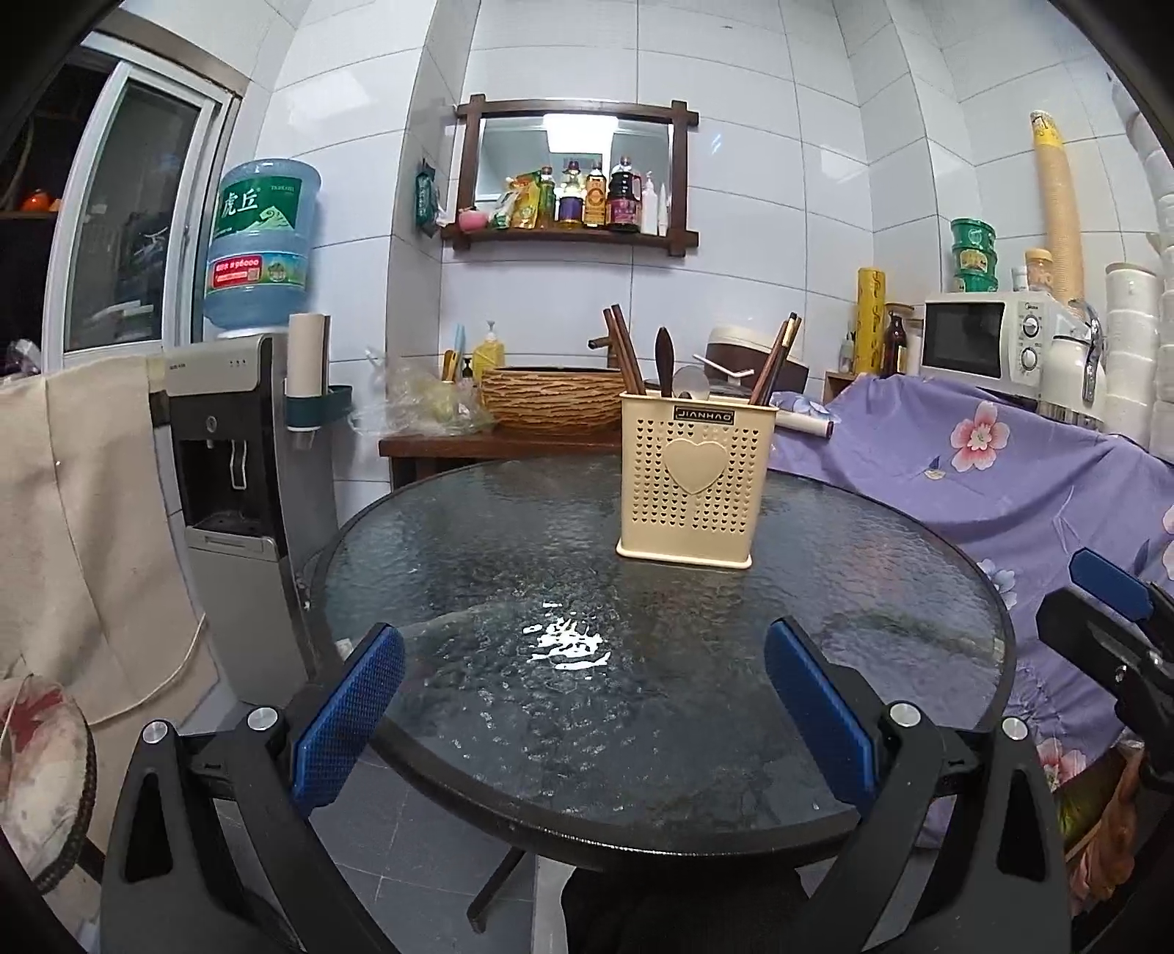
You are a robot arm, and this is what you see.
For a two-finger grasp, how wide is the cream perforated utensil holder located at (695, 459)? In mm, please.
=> 130
